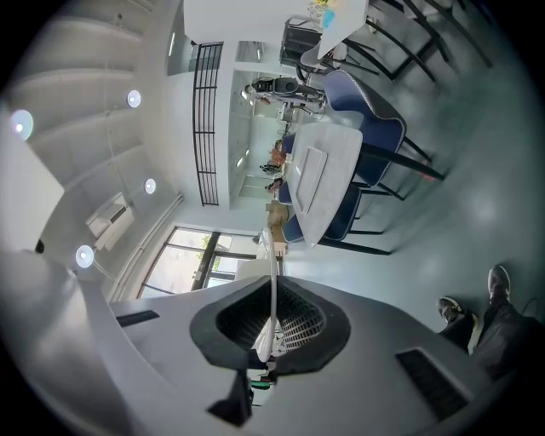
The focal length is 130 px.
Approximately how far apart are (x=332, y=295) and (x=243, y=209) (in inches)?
220.97

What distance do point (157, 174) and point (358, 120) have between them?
22.162ft

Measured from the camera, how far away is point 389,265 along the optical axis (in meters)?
0.738

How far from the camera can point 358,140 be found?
35.6 cm

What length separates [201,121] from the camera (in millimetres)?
3429

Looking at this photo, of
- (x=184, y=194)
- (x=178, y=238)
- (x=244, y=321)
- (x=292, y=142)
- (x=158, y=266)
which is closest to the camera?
(x=244, y=321)

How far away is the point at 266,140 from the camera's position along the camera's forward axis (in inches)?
236.33

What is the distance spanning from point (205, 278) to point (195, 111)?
5.322m

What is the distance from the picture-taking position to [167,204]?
4.493 m

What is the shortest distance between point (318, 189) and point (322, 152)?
0.608 ft

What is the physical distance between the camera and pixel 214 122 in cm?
344.3

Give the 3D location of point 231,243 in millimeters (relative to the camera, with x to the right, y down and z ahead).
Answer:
(-1582, 1137, 4597)

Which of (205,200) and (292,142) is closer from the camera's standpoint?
(292,142)

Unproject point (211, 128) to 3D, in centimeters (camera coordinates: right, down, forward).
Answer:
(-206.9, -280.9, 361.3)

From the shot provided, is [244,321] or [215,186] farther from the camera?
[215,186]

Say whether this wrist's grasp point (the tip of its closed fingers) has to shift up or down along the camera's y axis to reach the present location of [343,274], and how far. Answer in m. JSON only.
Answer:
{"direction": "down", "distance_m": 0.652}

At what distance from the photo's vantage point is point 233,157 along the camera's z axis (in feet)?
15.664

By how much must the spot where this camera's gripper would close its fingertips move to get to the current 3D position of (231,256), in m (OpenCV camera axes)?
(-1.439, 1.449, 4.033)

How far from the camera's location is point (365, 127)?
626 millimetres

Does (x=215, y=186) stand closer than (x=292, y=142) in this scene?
No

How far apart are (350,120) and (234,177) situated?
4962mm

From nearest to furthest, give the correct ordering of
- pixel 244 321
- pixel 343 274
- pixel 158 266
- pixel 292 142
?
pixel 244 321
pixel 343 274
pixel 292 142
pixel 158 266

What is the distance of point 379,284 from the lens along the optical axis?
0.778m

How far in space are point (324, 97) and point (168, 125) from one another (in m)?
4.978

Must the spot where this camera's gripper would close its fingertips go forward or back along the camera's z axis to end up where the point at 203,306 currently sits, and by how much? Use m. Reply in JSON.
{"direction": "back", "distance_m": 0.049}

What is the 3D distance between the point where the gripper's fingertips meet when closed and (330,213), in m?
0.479

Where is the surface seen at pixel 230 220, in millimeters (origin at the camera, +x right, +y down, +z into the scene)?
(-1734, 338, 4997)
